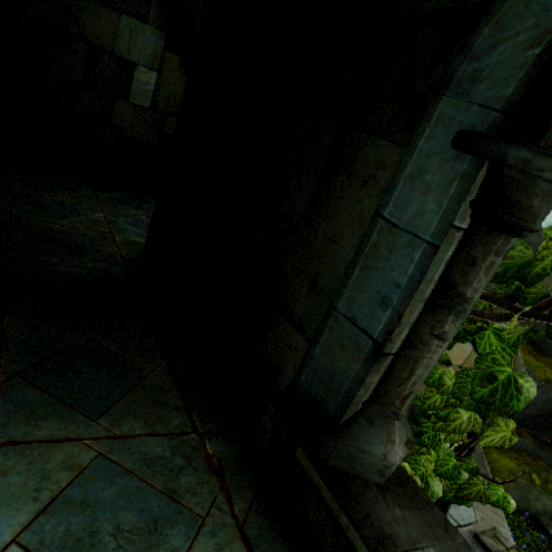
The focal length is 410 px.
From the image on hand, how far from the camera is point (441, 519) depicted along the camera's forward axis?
148 centimetres

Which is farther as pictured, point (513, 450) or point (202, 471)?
point (513, 450)

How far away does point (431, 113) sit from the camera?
1.44 m

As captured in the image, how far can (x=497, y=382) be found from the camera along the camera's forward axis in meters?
1.50

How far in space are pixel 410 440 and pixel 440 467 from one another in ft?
1.15

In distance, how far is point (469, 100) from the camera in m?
1.33

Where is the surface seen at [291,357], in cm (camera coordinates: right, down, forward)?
(6, 37, 183)

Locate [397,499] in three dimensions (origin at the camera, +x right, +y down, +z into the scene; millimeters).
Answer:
(439, 822, 1487)

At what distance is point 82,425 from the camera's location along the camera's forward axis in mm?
1679

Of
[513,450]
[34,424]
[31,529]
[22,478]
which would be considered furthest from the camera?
[513,450]

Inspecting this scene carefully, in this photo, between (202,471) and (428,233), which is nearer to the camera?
(428,233)

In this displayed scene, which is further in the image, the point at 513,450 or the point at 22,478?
the point at 513,450

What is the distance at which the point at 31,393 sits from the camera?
1.73m

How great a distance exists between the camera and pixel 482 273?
4.47 ft

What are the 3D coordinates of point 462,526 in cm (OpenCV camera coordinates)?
(365, 499, 812)

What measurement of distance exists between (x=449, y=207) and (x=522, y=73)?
372 millimetres

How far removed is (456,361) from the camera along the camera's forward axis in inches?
157

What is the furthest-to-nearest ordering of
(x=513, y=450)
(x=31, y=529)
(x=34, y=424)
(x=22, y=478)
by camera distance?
(x=513, y=450), (x=34, y=424), (x=22, y=478), (x=31, y=529)

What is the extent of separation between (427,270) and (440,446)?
924mm

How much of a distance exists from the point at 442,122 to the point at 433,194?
23 centimetres

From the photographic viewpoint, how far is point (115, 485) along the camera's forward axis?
148 cm

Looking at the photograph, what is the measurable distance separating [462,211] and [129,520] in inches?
59.6

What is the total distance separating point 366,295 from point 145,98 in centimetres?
489
